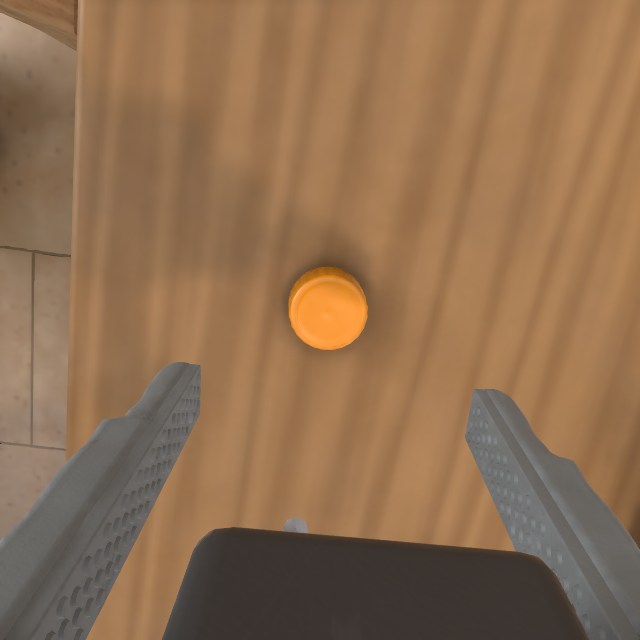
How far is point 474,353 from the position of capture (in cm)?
29.2

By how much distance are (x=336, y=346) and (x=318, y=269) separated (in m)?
0.04

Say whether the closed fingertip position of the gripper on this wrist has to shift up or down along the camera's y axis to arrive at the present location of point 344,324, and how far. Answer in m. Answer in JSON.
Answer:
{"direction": "up", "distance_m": 0.022}

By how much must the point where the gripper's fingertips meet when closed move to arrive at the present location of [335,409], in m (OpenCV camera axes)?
(0.004, 0.024, 0.132)

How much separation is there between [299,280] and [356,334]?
0.129 feet

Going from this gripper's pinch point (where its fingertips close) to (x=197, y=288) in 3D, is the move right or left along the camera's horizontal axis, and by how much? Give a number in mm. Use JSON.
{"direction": "left", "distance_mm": 66}

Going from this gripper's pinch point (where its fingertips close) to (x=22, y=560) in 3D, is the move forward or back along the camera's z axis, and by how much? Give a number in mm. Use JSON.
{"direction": "back", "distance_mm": 83}

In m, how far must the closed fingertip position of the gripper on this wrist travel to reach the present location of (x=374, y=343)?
0.12

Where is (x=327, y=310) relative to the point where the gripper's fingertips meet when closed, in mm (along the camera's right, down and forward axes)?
(-1, -29, 98)

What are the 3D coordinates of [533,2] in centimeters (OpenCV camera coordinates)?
(9.5, -14.2, 24.6)

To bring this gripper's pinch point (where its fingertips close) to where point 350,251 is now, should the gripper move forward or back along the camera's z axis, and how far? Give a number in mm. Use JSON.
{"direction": "forward", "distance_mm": 108}

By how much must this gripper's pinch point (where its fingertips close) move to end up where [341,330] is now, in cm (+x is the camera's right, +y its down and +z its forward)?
(0.6, -2.0, 10.1)

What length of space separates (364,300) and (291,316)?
0.118 feet

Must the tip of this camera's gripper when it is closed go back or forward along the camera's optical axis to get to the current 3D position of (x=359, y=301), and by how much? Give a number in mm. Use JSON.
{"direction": "forward", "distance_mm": 97}

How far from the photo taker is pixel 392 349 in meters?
0.29

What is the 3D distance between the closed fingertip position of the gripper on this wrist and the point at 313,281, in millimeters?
103

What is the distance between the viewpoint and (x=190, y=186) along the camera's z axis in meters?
0.26

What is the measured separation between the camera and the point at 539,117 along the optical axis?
0.26 meters

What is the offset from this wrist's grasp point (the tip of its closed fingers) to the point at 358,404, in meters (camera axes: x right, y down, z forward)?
(0.016, 0.021, 0.131)

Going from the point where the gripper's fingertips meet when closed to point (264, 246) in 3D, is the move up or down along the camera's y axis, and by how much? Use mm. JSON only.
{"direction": "up", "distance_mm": 61}
